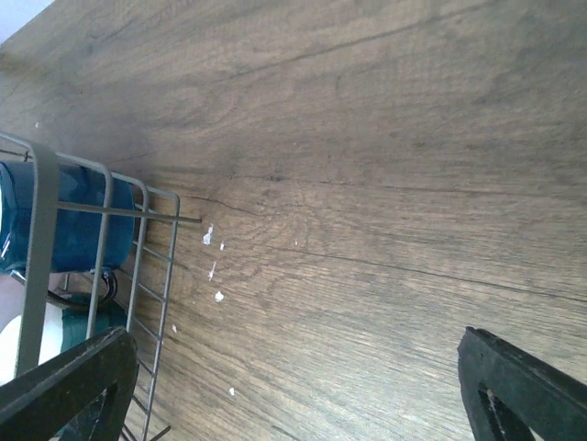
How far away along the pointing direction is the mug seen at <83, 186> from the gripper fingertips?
about 18.1 centimetres
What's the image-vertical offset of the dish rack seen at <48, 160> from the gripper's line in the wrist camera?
up 2.5 centimetres
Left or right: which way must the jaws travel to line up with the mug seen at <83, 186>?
left
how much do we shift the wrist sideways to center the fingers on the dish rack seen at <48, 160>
left 12.2 centimetres
